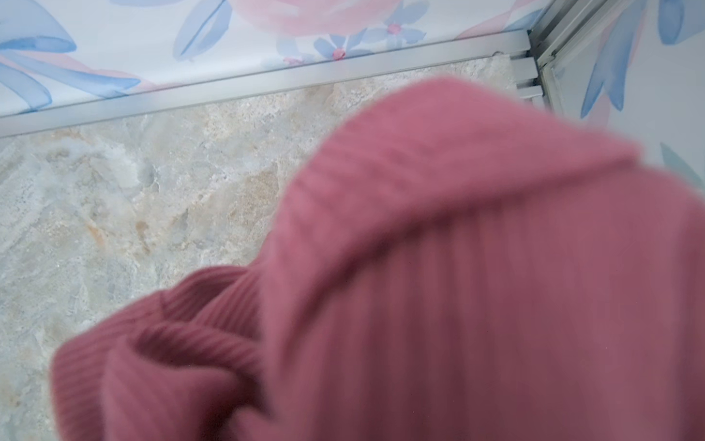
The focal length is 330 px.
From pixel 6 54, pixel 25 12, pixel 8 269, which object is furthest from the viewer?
pixel 8 269

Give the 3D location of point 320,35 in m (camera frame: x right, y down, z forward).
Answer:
(-0.031, -0.161, 0.302)

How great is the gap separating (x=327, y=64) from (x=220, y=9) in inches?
4.09

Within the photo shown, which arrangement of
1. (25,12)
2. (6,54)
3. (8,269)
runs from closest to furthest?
(25,12)
(6,54)
(8,269)

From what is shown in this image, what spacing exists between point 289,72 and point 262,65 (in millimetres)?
28

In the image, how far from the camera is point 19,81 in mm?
281

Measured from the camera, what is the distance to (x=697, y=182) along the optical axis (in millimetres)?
250

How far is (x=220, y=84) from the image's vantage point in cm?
31.4

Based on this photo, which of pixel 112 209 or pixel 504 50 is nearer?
pixel 112 209

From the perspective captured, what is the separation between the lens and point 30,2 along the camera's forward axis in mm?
217

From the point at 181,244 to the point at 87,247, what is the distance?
8.6 cm

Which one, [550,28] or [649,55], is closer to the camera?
[649,55]

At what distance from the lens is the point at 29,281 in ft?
0.914

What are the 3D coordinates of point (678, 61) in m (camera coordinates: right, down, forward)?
(0.236, -0.108, 0.249)

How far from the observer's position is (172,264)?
0.285 m

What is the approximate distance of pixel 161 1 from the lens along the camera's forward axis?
0.778 feet

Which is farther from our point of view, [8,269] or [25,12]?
[8,269]

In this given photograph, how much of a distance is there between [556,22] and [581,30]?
0.023m

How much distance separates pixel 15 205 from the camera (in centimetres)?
28.8

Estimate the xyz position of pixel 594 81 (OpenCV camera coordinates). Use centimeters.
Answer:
(23.0, -12.4, 32.2)

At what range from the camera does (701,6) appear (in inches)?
9.05

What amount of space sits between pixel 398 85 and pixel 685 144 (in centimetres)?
22.3

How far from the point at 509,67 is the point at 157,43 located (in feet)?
1.060
